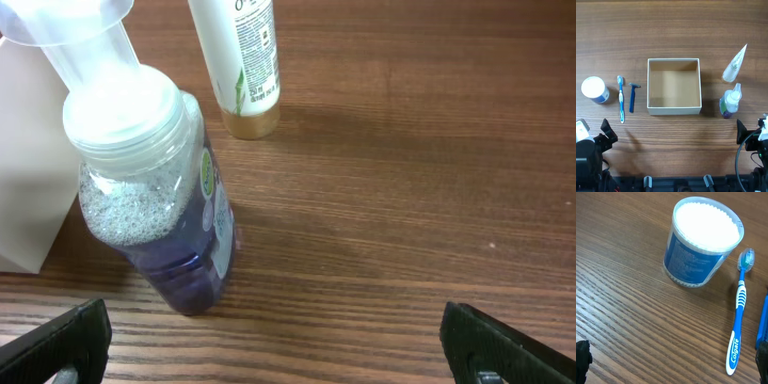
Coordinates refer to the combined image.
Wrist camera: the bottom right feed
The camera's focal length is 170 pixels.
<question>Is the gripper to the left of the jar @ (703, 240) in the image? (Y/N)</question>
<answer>Y.</answer>
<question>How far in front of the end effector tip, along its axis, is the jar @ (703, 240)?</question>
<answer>110 millimetres.</answer>
